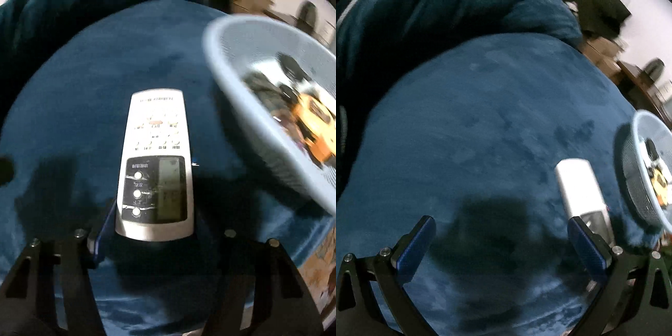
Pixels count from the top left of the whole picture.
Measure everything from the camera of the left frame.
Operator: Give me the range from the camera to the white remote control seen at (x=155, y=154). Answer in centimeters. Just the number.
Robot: 11.3
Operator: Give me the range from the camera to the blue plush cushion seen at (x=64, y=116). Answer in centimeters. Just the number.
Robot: 20.0
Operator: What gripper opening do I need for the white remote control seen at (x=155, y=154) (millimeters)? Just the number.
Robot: 52
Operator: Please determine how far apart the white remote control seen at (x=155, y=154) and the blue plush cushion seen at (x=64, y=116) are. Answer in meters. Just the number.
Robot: 0.169
